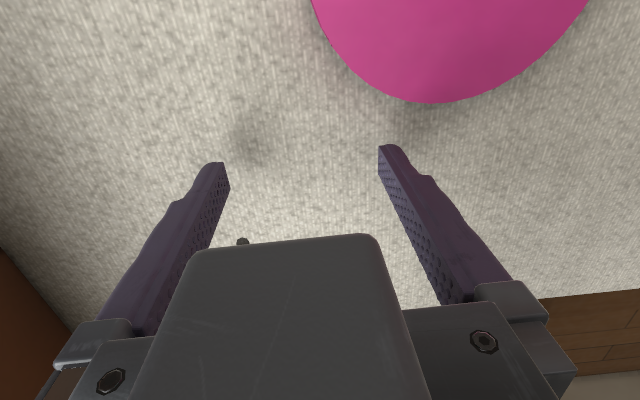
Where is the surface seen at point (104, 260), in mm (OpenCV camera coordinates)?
(-150, 42, 217)

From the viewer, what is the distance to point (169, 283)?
9.4cm

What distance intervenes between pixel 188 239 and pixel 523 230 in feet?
0.737

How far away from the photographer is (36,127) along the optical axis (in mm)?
166

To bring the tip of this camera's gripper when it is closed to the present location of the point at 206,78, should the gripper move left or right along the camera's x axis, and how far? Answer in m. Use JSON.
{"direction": "left", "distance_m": 0.048}

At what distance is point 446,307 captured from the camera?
6.3 cm

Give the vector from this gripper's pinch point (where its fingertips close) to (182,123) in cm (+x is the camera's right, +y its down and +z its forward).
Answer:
(-6.6, -2.4, 0.2)

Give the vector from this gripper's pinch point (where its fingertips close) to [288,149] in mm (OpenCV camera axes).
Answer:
(-9, -12, 14)

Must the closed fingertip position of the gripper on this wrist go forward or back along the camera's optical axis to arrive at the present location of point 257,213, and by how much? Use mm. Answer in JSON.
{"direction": "forward", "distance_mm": 36}

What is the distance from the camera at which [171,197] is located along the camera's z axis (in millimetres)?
193

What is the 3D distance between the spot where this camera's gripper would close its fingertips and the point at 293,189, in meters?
0.031

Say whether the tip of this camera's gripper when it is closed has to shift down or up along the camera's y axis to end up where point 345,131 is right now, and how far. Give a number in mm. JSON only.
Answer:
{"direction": "up", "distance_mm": 22}

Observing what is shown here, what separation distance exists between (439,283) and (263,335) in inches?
2.81

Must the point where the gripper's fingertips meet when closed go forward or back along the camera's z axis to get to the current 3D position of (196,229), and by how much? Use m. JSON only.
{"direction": "back", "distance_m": 0.051}

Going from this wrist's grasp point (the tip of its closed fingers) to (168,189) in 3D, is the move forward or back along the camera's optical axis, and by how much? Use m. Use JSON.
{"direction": "forward", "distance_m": 0.023}

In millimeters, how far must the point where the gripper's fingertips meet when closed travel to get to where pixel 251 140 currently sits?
35

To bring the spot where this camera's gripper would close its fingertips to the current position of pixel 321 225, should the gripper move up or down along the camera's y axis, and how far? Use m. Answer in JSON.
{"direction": "down", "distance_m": 0.035}

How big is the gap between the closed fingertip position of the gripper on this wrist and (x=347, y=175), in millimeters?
36

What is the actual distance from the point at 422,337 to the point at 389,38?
12.4 cm

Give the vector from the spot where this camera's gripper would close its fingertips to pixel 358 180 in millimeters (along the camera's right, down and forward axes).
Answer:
(33, 5, 27)
